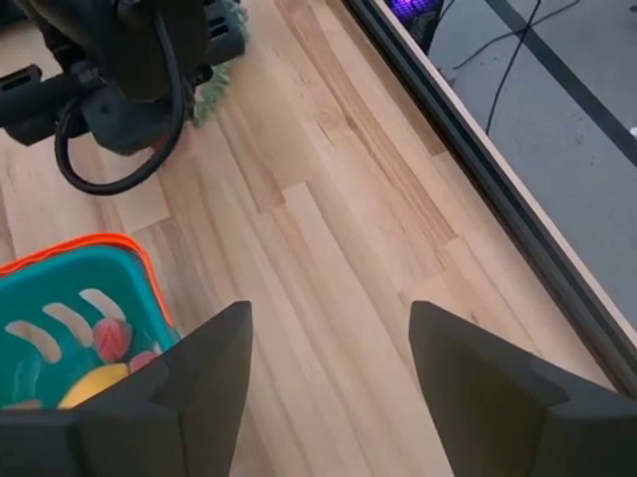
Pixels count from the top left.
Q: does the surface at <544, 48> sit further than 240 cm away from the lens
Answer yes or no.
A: No
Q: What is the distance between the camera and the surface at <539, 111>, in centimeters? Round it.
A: 146
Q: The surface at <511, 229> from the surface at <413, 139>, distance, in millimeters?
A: 118
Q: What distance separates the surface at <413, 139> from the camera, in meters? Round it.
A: 0.40
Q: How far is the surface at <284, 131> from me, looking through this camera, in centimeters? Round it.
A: 41
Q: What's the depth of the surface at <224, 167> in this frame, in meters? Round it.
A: 0.39
